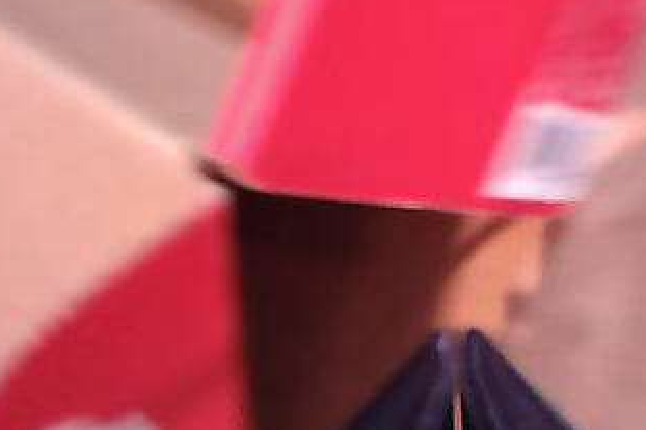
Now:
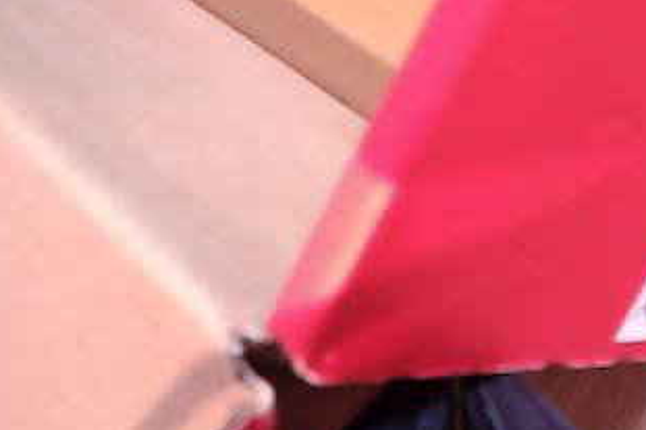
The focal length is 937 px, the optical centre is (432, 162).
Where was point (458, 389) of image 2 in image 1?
on the gripper
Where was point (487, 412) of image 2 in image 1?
on the gripper
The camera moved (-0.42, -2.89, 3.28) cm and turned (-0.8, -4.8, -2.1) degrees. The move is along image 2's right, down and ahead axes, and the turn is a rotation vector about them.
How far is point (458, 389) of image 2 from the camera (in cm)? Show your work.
In image 1: it moves with the camera, so can't triangulate
Estimated depth: about 11.4 cm
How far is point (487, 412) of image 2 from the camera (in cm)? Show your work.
In image 1: it moves with the camera, so can't triangulate
Estimated depth: about 10.5 cm
